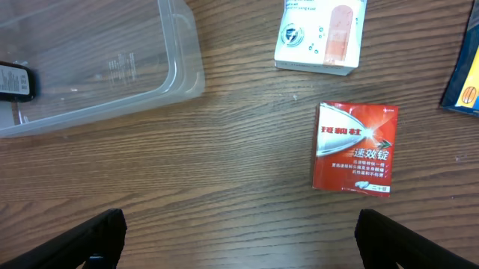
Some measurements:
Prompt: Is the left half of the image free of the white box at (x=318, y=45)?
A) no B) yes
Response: B

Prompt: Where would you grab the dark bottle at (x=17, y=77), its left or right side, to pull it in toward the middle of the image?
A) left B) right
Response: B

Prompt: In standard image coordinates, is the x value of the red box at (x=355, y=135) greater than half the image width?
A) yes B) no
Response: A

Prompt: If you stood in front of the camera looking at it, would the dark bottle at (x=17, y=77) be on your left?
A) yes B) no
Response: B

